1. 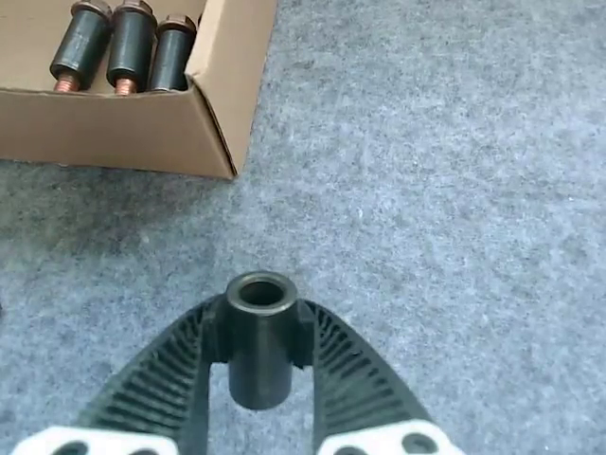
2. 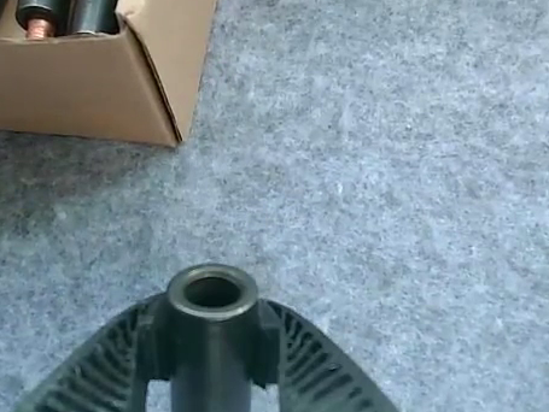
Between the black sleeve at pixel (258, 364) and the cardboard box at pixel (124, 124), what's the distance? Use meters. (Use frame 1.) Around 0.092 m, point to point.
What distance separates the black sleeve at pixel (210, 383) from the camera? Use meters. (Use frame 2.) The depth is 0.113 m.
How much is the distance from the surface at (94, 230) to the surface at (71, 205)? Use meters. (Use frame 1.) approx 0.017 m
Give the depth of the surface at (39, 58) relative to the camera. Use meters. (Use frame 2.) Around 0.135 m.
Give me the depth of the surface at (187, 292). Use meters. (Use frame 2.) Around 0.115 m.
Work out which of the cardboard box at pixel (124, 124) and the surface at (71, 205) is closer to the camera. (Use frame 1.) That's the cardboard box at pixel (124, 124).
